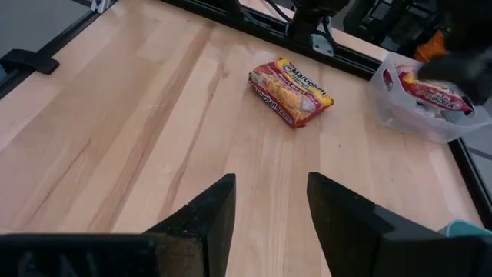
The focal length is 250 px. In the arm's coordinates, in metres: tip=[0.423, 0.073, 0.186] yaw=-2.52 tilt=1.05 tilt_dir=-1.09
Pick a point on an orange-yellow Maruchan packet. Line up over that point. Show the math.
Orange-yellow Maruchan packet: pixel (290, 93)
Going straight down, the gripper lands at: (210, 269)
Gap right in the picture ≈ 0.095 m
Gap up in the picture ≈ 0.248 m
Picture right, in the arm's axes = (cos(yaw), sin(yaw)) = (cos(-2.52), sin(-2.52)) = (-0.813, -0.582)
Picture up, in the arm's axes = (-sin(yaw), cos(yaw)) = (0.582, -0.813)
Move = gap right · picture right + gap up · picture up = 0.095 · (-0.813, -0.582) + 0.248 · (0.582, -0.813) = (0.067, -0.257) m
New position = tip + move = (0.423, 0.073) + (0.067, -0.257) = (0.490, -0.184) m
Distance to move = √(0.067² + (-0.257)²) = 0.266 m
Lined up already (within 0.02 m)? 0.266 ≥ 0.02, so no
